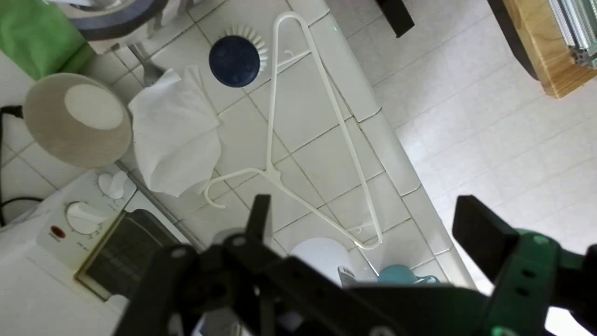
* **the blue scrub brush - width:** 2 in
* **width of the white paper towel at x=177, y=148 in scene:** 4 in
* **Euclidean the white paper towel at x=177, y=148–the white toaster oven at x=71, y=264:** 8 in
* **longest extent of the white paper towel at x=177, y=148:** 7 in
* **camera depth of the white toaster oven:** 14 in
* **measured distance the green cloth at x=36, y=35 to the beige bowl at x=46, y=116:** 4 in
